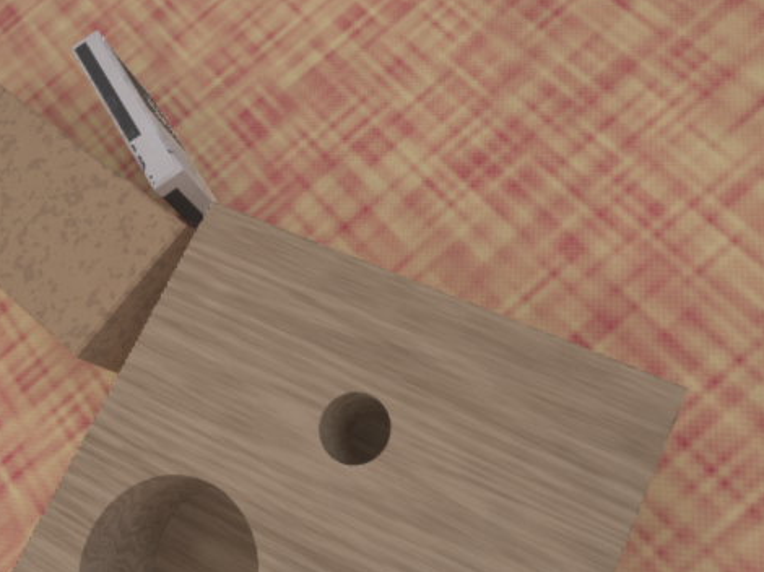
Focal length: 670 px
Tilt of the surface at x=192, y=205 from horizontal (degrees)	90°
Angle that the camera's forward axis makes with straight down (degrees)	22°
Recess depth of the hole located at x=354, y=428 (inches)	1 inch
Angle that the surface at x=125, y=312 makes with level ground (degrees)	89°
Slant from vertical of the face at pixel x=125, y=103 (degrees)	89°
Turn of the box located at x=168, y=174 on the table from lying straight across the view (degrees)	57°
